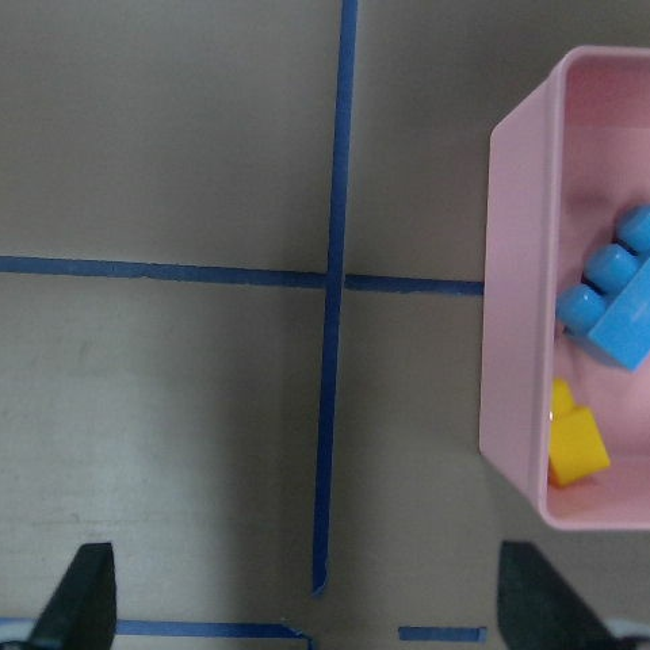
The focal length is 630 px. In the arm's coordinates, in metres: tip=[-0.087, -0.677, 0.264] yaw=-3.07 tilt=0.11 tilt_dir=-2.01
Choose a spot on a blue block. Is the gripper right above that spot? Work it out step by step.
Blue block: at (618, 317)
Going straight down, the gripper lands at: (263, 403)
Gap right in the picture: about 0.225 m
Gap up in the picture: about 0.054 m
Picture right, in the arm's axes = (cos(yaw), sin(yaw)) = (cos(-3.07), sin(-3.07)) = (-0.997, -0.072)
Picture up, in the arm's axes = (-sin(yaw), cos(yaw)) = (0.072, -0.997)
Move = gap right * picture right + gap up * picture up = 0.225 * (-0.997, -0.072) + 0.054 * (0.072, -0.997) = (-0.220, -0.070) m
Goal = tip + move = (-0.087, -0.677) + (-0.220, -0.070) = (-0.307, -0.747) m
Distance to move = sqrt((-0.220)^2 + (-0.070)^2) = 0.231 m
Lined up (within 0.02 m)? 0.231 >= 0.02, so no
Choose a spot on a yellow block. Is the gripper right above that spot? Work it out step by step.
Yellow block: at (578, 454)
Going straight down, the gripper lands at: (263, 403)
Gap right in the picture: about 0.196 m
Gap up in the picture: about -0.032 m
Picture right, in the arm's axes = (cos(yaw), sin(yaw)) = (cos(-3.07), sin(-3.07)) = (-0.997, -0.072)
Picture up, in the arm's axes = (-sin(yaw), cos(yaw)) = (0.072, -0.997)
Move = gap right * picture right + gap up * picture up = 0.196 * (-0.997, -0.072) + (-0.032) * (0.072, -0.997) = (-0.198, 0.018) m
Goal = tip + move = (-0.087, -0.677) + (-0.198, 0.018) = (-0.285, -0.659) m
Distance to move = sqrt((-0.198)^2 + 0.018^2) = 0.199 m
Lined up (within 0.02 m)? 0.199 >= 0.02, so no
